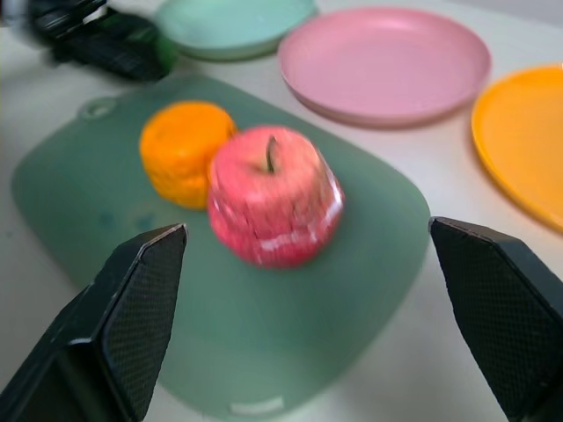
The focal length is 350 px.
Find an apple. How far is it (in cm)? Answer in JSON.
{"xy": [272, 192], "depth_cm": 17.1}
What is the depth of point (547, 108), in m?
0.287
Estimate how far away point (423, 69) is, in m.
0.339
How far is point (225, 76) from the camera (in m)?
0.367
